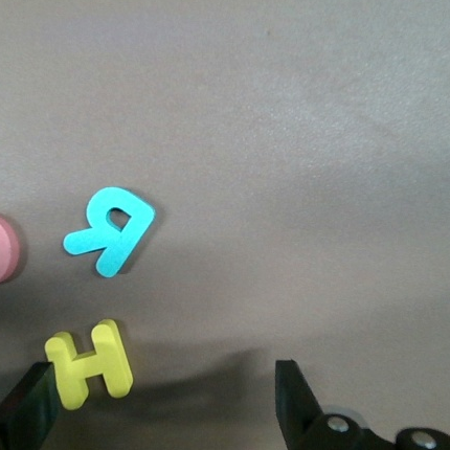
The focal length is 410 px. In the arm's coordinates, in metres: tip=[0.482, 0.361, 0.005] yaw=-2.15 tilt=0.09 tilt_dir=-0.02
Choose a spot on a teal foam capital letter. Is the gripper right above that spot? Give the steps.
Teal foam capital letter: at (105, 235)
Where the gripper would land: (168, 359)
Gap right in the image ≈ -0.024 m
Gap up in the image ≈ 0.055 m
Image right, in the arm's axes = (cos(yaw), sin(yaw)) = (cos(-2.15), sin(-2.15)) = (-0.547, -0.837)
Image up, in the arm's axes = (-sin(yaw), cos(yaw)) = (0.837, -0.547)
Move = gap right × image right + gap up × image up = -0.024 × (-0.547, -0.837) + 0.055 × (0.837, -0.547) = (0.059, -0.010) m
Goal = tip + move = (0.482, 0.361) + (0.059, -0.010) = (0.541, 0.351) m
Length of the move = √(0.059² + (-0.010)²) = 0.060 m
Lined up (within 0.02 m)? 0.060 ≥ 0.02, so no
